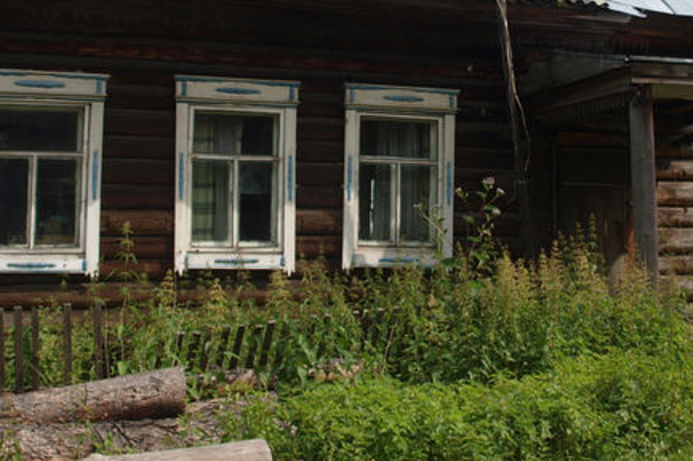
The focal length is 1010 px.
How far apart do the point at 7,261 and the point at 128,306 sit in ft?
3.61

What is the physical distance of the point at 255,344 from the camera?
7.48 meters

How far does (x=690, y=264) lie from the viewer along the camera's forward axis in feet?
36.1

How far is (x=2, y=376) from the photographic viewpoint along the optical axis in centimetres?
689

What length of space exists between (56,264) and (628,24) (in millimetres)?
6089

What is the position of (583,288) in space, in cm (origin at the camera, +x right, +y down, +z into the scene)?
(184, 46, 778)

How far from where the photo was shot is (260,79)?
31.4 ft

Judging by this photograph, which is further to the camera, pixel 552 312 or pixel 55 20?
pixel 55 20

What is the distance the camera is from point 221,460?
519 centimetres

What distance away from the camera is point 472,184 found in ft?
33.4

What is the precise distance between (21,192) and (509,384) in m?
4.85

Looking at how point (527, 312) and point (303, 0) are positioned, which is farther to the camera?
point (303, 0)

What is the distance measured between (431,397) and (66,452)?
80.1 inches

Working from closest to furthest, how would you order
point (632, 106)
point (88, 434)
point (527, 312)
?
1. point (88, 434)
2. point (527, 312)
3. point (632, 106)

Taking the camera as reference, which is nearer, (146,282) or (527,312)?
(527,312)

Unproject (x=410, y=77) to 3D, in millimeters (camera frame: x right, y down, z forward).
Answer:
(638, -1523, 10031)

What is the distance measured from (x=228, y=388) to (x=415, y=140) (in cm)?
405

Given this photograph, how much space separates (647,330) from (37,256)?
5109mm

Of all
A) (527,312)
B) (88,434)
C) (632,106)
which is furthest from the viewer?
(632,106)

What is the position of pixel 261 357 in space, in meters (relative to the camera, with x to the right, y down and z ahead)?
(-0.60, 0.91, 7.46)

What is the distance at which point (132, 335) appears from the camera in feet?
24.7

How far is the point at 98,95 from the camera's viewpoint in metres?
9.16

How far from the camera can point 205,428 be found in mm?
6168
